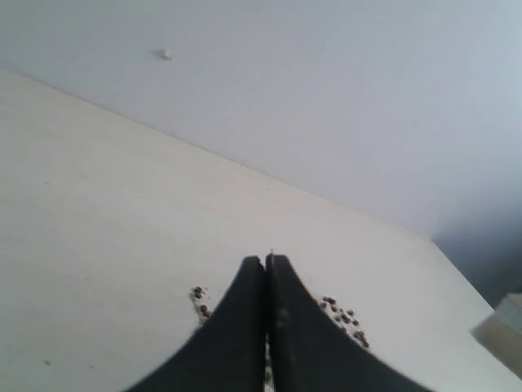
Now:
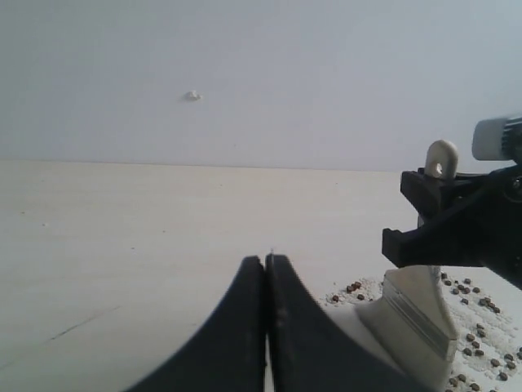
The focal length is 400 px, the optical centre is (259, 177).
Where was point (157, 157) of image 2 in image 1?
[102, 98]
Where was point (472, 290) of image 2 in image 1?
[355, 324]
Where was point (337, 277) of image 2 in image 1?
hidden
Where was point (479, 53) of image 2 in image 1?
[428, 120]
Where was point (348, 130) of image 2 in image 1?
[296, 144]
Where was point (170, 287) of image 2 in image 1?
[75, 234]
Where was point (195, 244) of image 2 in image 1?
[115, 200]
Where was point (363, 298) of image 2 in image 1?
hidden
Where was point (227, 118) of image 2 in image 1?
[188, 89]
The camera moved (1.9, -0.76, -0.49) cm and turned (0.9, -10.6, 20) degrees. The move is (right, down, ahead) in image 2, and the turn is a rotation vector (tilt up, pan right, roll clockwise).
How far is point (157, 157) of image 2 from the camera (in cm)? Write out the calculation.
Same point in image 1: (102, 98)
Lens distortion: small
Without the rotation = (102, 98) rotated by (-0.9, 10.6, -20) degrees = (166, 151)
Parallax in x = 166 − 157 = 9 px, too small to triangulate
Depth ≈ 67.0 cm
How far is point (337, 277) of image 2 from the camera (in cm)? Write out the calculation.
Same point in image 1: hidden, so can't triangulate
Depth ≈ 48.6 cm
